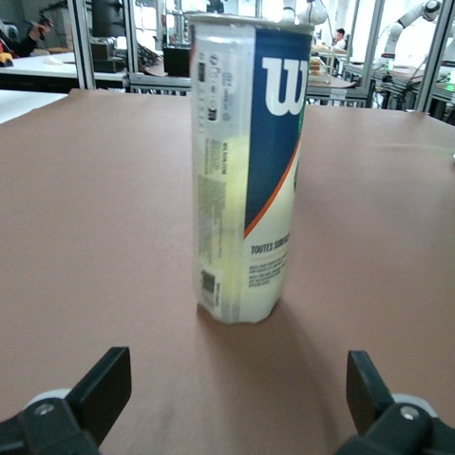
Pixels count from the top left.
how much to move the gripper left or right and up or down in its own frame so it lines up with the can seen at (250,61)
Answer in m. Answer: Right: 0.004 metres / up: 0.150 metres
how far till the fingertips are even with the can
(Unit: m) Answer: Approximately 0.047 metres
